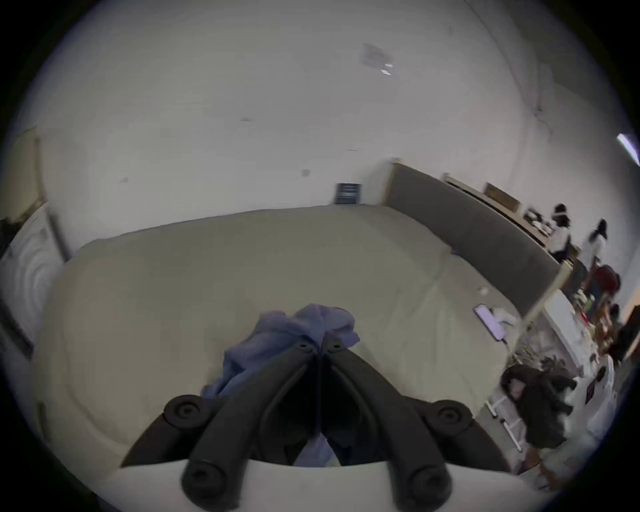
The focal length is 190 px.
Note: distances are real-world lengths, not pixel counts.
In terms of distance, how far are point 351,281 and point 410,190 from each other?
0.751 meters

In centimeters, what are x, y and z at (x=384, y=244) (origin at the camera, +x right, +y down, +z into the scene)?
(28.3, -5.6, 81.1)

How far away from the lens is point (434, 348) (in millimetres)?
427

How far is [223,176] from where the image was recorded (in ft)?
2.668

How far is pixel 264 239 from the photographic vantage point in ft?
2.392

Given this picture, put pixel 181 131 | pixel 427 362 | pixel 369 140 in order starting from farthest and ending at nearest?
1. pixel 369 140
2. pixel 181 131
3. pixel 427 362

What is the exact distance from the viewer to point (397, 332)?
46.0 centimetres

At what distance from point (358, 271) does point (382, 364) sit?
33.0 centimetres

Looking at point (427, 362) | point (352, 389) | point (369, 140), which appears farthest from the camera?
point (369, 140)

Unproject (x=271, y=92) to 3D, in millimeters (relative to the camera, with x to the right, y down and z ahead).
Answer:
(-238, -792, 665)

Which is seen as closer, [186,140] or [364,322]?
[364,322]

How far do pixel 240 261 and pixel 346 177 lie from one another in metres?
0.936

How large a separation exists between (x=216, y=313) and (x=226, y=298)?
0.053 m

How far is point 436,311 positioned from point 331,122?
3.520 feet

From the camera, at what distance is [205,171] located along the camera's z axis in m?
0.747

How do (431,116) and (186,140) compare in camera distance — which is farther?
(431,116)

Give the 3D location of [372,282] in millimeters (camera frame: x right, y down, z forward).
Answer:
(172, 85, 607)

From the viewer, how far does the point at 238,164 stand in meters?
0.817

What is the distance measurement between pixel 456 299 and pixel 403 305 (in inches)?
10.11

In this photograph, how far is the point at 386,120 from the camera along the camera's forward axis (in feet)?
3.469

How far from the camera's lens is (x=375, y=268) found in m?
0.669

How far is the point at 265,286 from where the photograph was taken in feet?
1.727

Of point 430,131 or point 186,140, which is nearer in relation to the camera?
point 186,140
